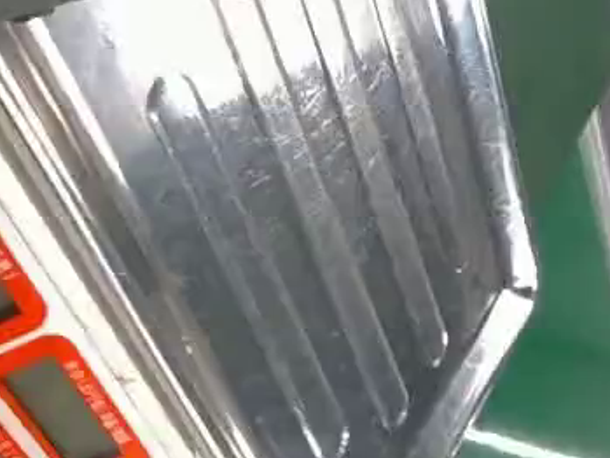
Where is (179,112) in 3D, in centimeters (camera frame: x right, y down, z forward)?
(-3.9, -3.6, 23.0)

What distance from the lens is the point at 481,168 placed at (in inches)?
15.57

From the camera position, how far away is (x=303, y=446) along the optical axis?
0.311 m

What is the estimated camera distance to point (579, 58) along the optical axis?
63.8 centimetres

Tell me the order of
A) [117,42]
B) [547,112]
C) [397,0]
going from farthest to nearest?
[547,112] → [397,0] → [117,42]

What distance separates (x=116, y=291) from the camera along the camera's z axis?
22.2 centimetres

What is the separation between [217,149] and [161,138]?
25mm

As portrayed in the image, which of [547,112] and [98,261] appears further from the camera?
[547,112]

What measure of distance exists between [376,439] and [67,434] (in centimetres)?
16.7

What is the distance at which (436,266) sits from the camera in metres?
0.381

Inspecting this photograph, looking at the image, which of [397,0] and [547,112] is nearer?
[397,0]

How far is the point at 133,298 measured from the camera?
0.227 m

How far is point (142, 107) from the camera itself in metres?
0.219

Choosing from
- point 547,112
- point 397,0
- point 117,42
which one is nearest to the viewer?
point 117,42

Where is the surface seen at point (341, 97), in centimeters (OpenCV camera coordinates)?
(1.4, -5.3, 30.0)

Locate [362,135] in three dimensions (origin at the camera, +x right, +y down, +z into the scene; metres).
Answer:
(0.024, -0.040, 0.317)

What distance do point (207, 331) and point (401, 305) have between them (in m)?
0.131

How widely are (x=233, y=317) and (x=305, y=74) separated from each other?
0.093 meters

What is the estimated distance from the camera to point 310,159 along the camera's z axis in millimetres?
289

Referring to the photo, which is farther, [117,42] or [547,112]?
[547,112]

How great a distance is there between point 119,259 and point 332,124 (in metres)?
0.114

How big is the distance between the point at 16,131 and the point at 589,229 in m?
0.817

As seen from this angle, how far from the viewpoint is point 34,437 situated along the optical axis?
233 millimetres
